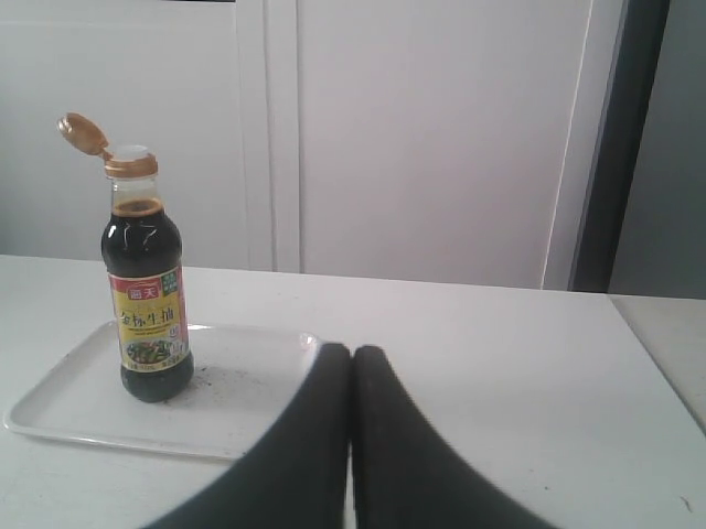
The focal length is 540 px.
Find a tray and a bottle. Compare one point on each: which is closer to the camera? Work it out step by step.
Tray: at (250, 369), depth ~ 56.8 cm
Bottle: at (140, 243), depth ~ 46.3 cm
Compare the depths: 46.3 < 56.8
Answer: bottle
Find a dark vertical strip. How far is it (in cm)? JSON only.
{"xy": [638, 66], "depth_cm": 99.0}
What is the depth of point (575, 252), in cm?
115.9
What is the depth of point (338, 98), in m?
1.086
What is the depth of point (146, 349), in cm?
49.5
